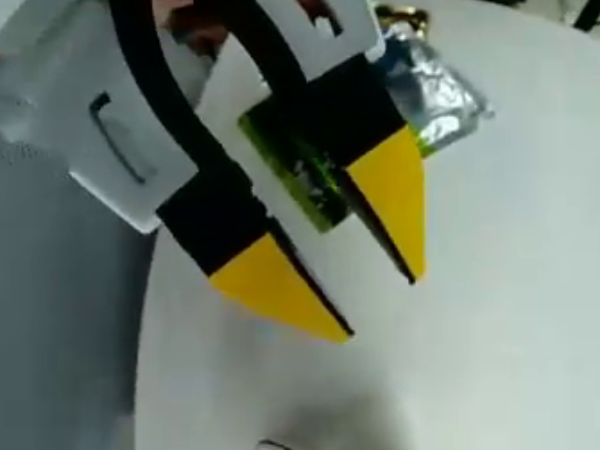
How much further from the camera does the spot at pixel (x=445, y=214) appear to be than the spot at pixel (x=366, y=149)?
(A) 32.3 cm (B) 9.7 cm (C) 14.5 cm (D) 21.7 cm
C
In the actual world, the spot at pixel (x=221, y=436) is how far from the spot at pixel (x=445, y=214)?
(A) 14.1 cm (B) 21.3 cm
B
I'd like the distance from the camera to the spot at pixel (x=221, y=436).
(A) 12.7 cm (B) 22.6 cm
B
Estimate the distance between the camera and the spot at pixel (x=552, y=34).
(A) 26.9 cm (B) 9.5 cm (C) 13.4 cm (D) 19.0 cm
A
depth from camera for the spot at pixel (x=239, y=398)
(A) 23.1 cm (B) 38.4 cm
A
